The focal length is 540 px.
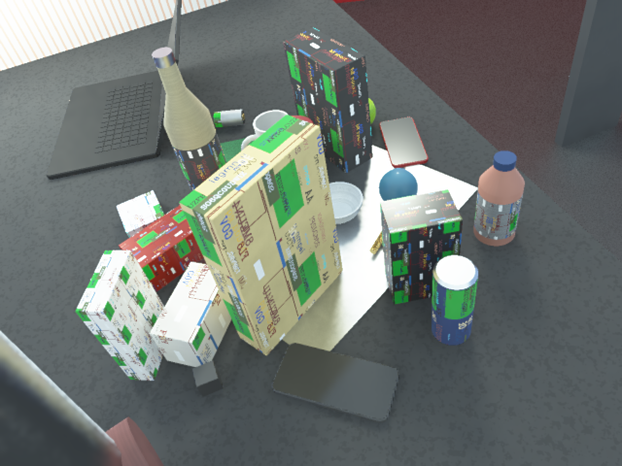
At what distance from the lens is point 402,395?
2.260 feet

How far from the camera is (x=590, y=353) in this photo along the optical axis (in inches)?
27.17

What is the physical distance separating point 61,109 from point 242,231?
94.5 cm

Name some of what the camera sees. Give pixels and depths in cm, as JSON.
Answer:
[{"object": "phone", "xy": [336, 382], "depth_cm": 70.4}, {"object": "battery", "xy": [229, 117], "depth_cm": 113.6}, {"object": "box", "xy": [140, 213], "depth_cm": 96.4}]

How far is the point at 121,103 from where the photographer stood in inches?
50.00

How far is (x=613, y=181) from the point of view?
212.9 centimetres

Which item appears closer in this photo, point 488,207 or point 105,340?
point 105,340

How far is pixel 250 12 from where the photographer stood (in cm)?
154.1

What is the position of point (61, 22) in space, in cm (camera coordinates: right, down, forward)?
(-69.7, -58.8, 149.6)

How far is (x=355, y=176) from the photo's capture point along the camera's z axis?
989mm

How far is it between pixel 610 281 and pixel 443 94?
2.097 m

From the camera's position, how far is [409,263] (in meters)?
0.720

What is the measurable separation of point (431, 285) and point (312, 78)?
0.408m

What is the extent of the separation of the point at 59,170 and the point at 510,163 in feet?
2.920

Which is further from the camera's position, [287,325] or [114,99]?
[114,99]

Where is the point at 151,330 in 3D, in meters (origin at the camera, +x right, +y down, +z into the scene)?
(-0.224, 0.137, 0.750)

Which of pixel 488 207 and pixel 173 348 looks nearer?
pixel 173 348

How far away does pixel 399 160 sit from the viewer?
38.87 inches
